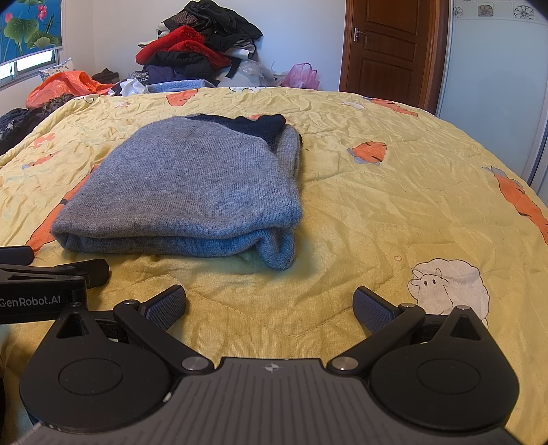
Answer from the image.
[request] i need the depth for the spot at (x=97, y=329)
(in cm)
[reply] 6.2cm
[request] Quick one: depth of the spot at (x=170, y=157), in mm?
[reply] 207mm
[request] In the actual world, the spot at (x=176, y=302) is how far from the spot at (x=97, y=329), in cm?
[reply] 6.3cm
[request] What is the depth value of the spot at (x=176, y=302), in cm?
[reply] 12.5cm
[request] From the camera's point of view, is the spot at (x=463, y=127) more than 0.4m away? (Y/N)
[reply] Y
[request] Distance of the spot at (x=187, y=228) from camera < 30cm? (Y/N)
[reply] Y
